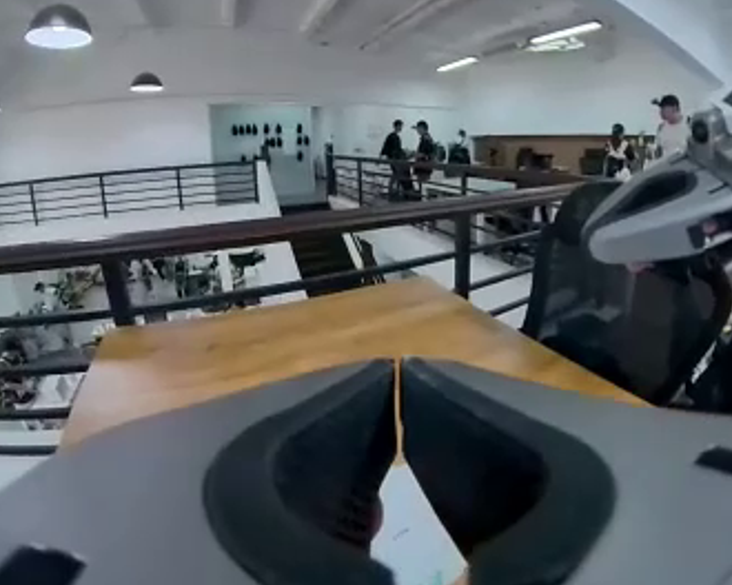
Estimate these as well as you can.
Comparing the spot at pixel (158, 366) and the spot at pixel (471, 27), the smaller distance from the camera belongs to the spot at pixel (158, 366).
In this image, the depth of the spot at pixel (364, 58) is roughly 5.45m.
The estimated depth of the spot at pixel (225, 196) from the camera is 5.74m.
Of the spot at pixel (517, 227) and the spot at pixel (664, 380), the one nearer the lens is the spot at pixel (664, 380).
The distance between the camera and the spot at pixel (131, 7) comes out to 3.12m.
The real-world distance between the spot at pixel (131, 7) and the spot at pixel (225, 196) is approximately 3.48m.
